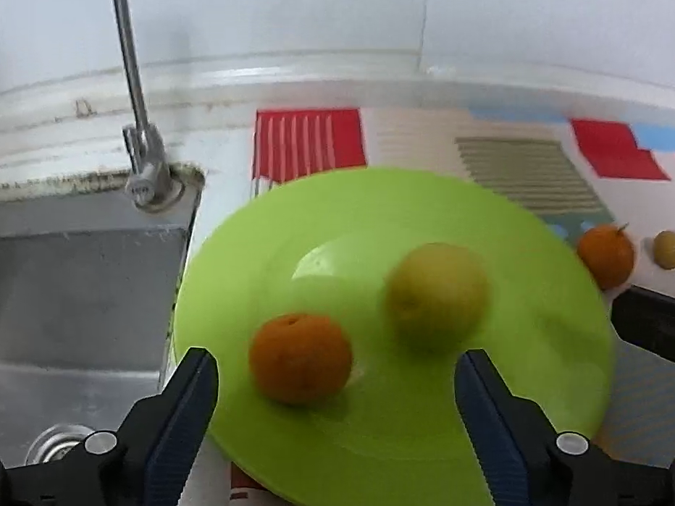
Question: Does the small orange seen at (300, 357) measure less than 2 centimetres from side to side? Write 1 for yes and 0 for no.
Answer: 0

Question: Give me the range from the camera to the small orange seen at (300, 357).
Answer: 16.3 centimetres

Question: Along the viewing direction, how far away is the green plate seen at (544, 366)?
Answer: 19.3 centimetres

